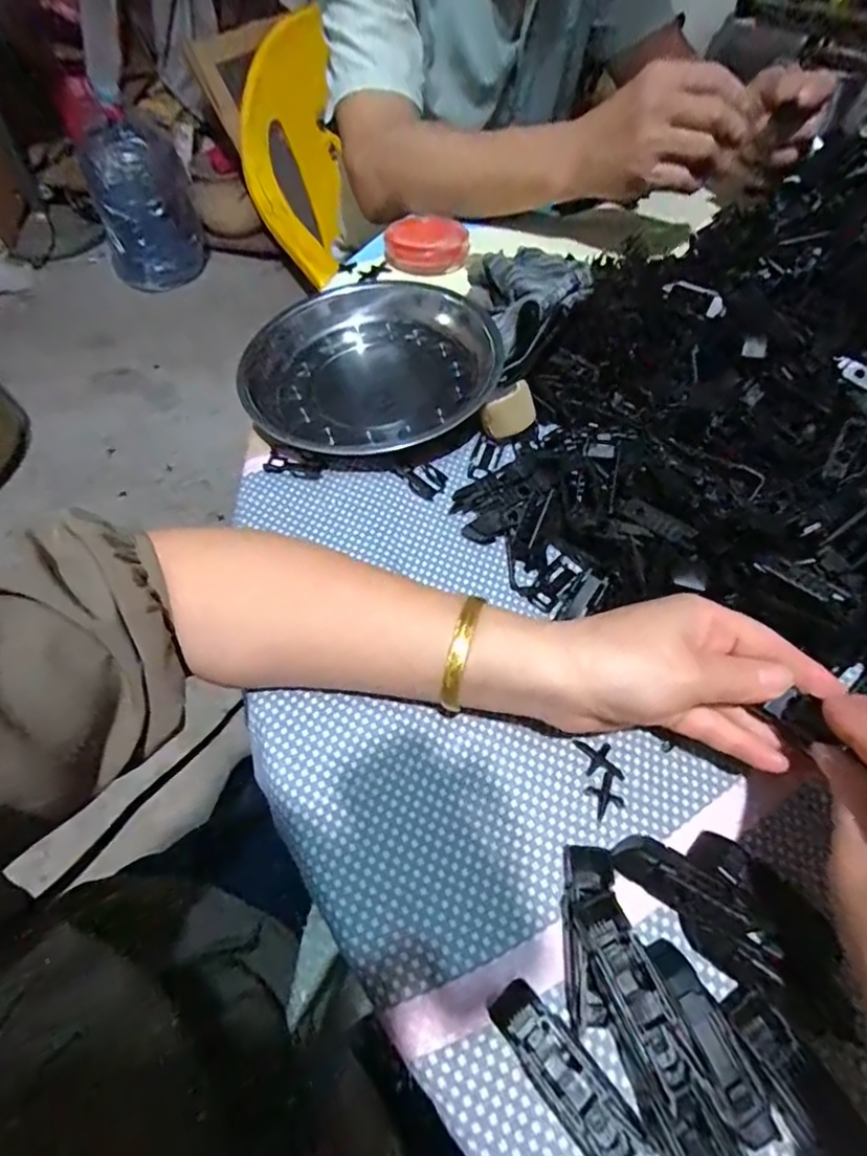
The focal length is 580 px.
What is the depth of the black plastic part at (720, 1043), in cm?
22.6
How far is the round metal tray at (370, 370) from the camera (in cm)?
41.7
